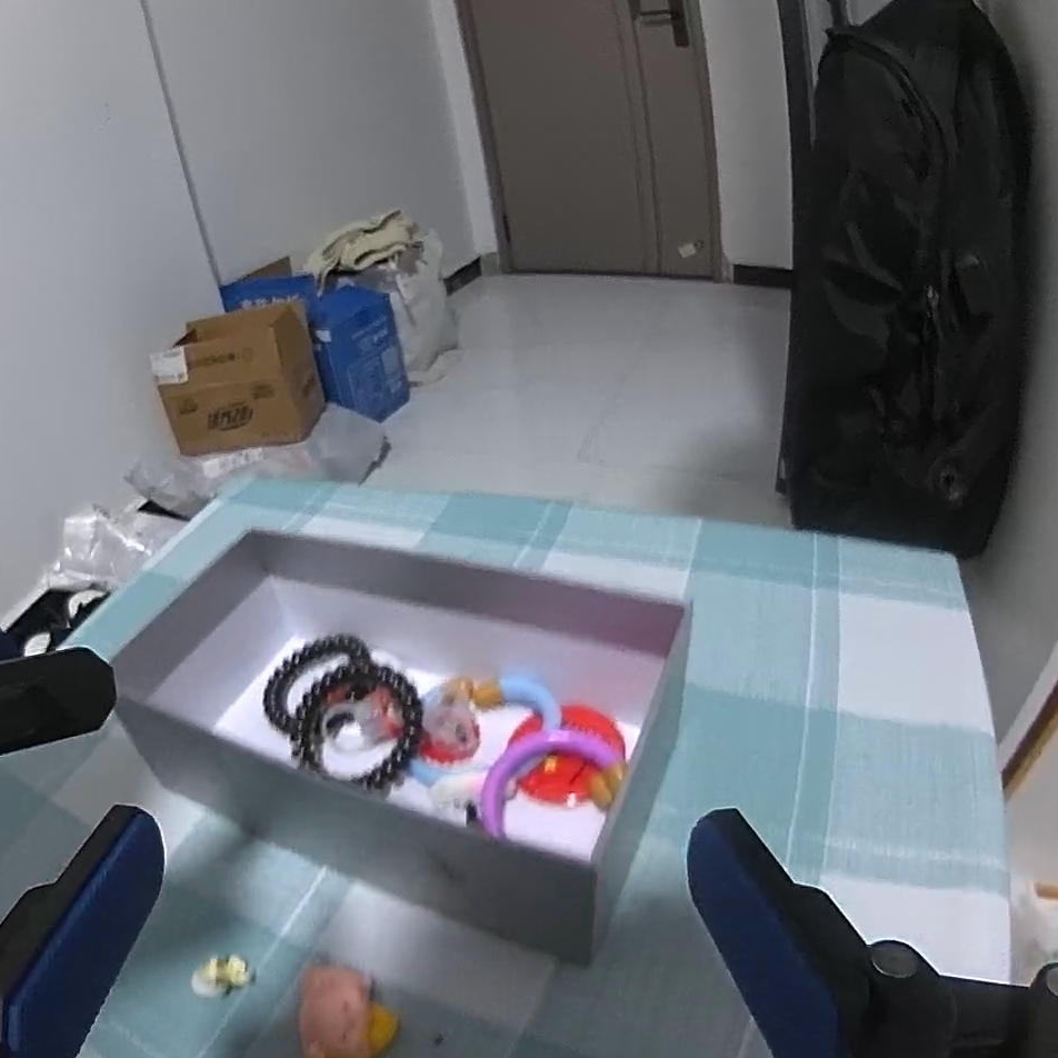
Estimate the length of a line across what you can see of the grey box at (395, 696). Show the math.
Physical size ≈ 11.1 cm
Edges: (334, 868), (445, 560)
Apparent size = √((445 - 334)² + (868 - 560)²) = 327 px
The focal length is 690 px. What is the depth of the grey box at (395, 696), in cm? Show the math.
Depth = focal length × physical size / apparent size = 690 × 11.1 / 327 = 23.4 cm
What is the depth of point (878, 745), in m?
0.21
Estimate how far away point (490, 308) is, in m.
2.02
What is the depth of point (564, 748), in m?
0.21
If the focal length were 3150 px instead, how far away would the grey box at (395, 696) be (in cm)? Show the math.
Depth = focal length × physical size / apparent size = 3150 × 11.1 / 327 = 106.9 cm
